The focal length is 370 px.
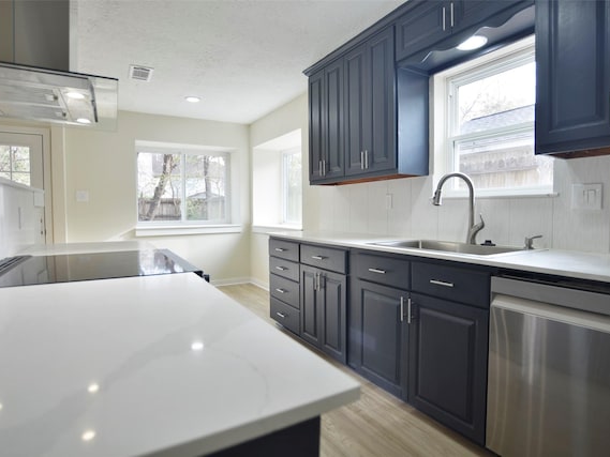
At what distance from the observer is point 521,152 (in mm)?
2098

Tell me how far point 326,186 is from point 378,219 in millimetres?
844

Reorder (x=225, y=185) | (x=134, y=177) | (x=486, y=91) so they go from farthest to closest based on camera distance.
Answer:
(x=225, y=185)
(x=134, y=177)
(x=486, y=91)

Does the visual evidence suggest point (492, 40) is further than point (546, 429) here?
Yes

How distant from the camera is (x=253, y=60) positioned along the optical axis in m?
3.06

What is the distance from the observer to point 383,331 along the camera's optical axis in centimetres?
211

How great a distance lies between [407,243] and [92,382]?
2.21 meters

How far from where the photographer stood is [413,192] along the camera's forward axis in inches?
104

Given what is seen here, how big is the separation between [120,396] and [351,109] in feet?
8.63

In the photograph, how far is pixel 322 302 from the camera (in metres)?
2.66

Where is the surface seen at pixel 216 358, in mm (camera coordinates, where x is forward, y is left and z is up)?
(545, 130, -189)

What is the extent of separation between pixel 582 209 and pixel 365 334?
130 cm

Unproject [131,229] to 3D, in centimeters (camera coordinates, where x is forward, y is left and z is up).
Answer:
(468, 217, -1)

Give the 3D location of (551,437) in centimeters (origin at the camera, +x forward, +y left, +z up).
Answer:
(134, -89, -75)

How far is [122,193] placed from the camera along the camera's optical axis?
4.60 m

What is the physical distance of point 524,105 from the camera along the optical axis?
2074mm

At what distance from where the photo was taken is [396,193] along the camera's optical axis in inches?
109

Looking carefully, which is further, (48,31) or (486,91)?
(486,91)

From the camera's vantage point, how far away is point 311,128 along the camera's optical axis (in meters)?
3.28

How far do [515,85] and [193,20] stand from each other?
2.02 m

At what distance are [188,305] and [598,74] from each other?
5.46 ft

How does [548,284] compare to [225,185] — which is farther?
[225,185]

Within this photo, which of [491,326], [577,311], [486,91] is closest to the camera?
[577,311]
